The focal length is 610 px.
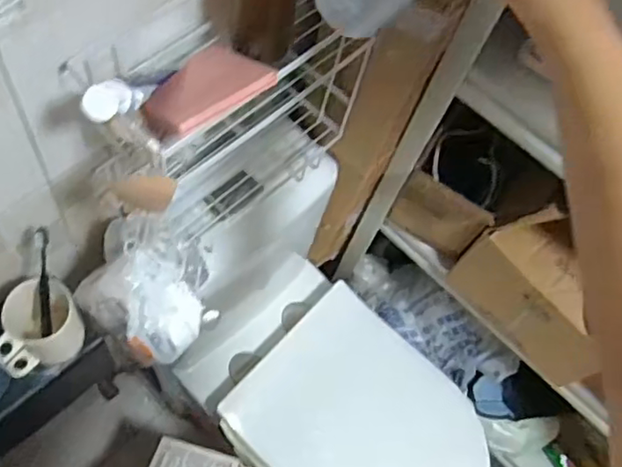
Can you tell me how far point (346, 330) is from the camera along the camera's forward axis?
113.0cm

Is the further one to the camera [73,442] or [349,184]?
[73,442]

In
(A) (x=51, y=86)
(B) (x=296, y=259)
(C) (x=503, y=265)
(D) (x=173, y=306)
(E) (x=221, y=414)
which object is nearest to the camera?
(A) (x=51, y=86)

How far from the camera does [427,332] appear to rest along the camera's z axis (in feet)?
3.809

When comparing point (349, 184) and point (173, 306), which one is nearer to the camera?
point (173, 306)

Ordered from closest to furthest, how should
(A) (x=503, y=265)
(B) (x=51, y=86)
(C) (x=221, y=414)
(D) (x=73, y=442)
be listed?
(B) (x=51, y=86), (A) (x=503, y=265), (C) (x=221, y=414), (D) (x=73, y=442)

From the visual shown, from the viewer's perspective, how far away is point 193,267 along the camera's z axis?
0.729 meters

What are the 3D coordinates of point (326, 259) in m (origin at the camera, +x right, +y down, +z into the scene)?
(0.029, 0.053, 1.262)

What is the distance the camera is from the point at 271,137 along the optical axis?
91.2 cm

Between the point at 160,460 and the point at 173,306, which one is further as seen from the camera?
the point at 160,460

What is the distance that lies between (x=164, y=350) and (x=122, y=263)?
0.122 metres

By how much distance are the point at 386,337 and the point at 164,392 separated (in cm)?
56.1

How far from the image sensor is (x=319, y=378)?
1099 mm

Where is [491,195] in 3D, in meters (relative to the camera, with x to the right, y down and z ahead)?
(0.273, -0.059, 0.991)

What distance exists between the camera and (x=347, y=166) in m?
0.952

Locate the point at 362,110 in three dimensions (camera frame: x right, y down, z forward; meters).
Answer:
(0.067, -0.163, 0.834)

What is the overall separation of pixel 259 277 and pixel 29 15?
685 mm

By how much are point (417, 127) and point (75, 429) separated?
97.3cm

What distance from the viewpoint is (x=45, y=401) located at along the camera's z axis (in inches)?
30.78

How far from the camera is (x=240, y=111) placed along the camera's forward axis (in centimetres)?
61.0

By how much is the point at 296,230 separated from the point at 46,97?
617 mm

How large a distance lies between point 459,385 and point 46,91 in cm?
90.5

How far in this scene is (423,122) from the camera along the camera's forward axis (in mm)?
878
